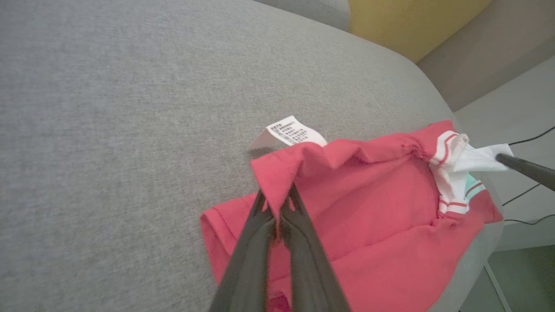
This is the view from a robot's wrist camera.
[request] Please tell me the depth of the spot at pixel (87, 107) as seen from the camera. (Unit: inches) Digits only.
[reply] 4.8
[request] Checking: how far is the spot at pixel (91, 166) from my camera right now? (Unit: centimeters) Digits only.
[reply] 11.2
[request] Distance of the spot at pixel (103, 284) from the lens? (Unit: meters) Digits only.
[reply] 0.097
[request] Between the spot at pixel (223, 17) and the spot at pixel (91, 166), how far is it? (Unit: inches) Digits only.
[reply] 7.9
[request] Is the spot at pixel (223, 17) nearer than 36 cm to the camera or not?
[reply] Yes
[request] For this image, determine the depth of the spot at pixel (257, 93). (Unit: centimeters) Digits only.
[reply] 19.0
